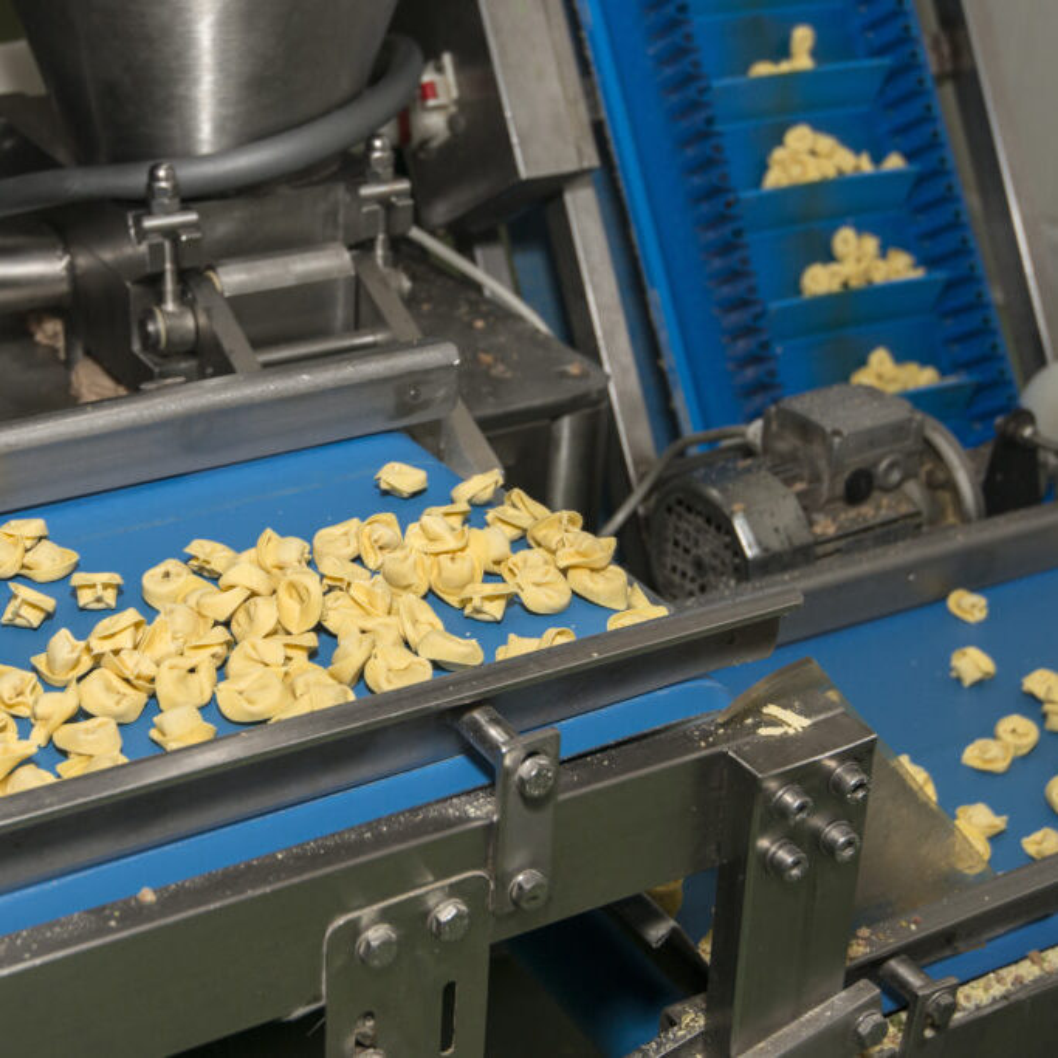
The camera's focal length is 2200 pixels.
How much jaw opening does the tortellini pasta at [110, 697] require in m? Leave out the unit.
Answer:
0.032
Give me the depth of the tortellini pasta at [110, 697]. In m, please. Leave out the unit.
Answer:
1.053
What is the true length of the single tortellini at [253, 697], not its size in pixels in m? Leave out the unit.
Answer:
0.035
